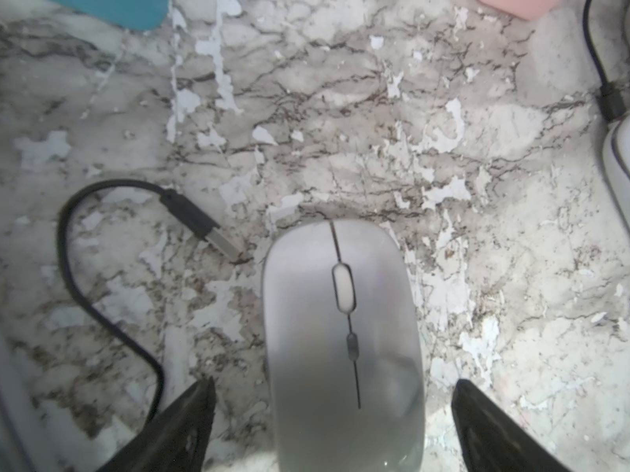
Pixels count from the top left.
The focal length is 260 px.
is point (565, 418) closer than 9 cm to the camera
Answer yes or no.
No

What depth would a depth sensor at the camera report for point (347, 300)?
9.5 cm, roughly.

Tell me the distance from the viewpoint to point (132, 372).
9.9 cm or so.

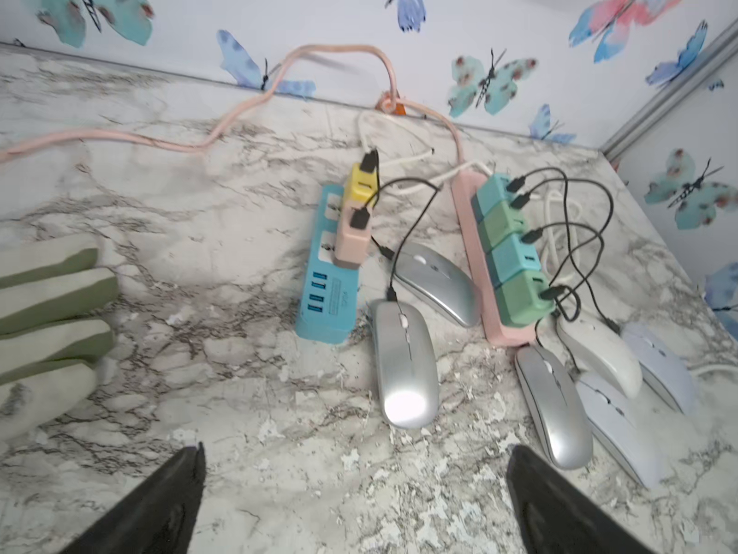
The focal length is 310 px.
is point (197, 388) closer than 47 cm to the camera
Answer yes or no.
Yes

What depth would a depth sensor at the camera report for point (441, 465)?
27.2 cm, roughly.

Tell me the distance from the viewpoint to point (222, 435).
22.5 cm or so.

